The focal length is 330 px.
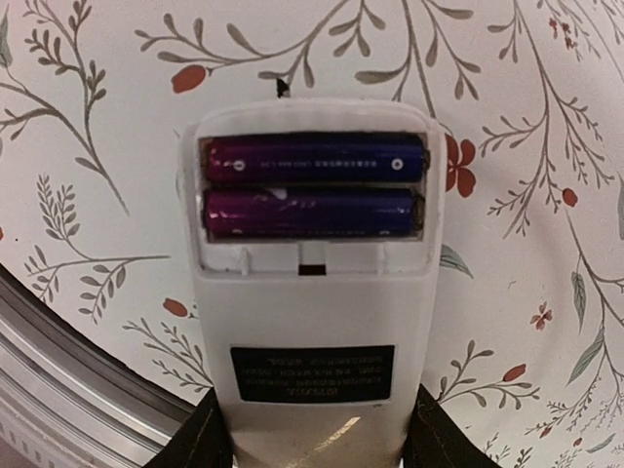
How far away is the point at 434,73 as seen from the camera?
8.2cm

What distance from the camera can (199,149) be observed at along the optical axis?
64 mm

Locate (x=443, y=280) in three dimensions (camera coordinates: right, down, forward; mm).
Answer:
(40, 15, 97)

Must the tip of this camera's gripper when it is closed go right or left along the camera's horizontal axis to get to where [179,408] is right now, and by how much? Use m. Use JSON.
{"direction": "left", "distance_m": 0.055}

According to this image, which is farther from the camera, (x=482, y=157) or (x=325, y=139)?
(x=482, y=157)

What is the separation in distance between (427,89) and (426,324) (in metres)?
0.062

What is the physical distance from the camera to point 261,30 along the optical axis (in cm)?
7.9

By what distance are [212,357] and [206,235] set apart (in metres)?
0.030

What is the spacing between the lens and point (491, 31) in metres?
0.077

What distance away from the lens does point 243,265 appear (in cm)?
6.8

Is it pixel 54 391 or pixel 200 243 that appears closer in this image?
pixel 200 243

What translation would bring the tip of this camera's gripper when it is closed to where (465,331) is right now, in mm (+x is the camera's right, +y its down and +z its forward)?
(50, -18, 9)

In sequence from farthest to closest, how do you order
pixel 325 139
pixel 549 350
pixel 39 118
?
pixel 549 350, pixel 39 118, pixel 325 139

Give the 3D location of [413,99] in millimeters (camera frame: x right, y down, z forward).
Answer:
(27, -36, 84)

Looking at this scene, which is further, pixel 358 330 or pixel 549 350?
pixel 549 350

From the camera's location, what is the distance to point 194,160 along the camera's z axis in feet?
0.211

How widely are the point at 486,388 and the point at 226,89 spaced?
5.45 inches

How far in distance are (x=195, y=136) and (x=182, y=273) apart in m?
0.049

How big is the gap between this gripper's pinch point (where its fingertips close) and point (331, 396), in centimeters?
2.3

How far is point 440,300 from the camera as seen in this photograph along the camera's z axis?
9.9 centimetres

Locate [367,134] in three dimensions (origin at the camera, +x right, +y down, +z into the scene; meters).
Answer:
(0.010, -0.019, 0.063)

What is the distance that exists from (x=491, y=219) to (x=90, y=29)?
14.1cm

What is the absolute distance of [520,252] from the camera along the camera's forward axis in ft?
0.311

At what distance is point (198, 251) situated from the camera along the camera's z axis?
0.068 metres

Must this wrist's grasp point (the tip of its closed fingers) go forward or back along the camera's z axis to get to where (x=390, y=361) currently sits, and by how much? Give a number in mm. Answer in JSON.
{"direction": "back", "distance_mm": 22}

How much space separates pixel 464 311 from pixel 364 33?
0.090m

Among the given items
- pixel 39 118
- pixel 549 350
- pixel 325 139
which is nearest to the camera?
pixel 325 139
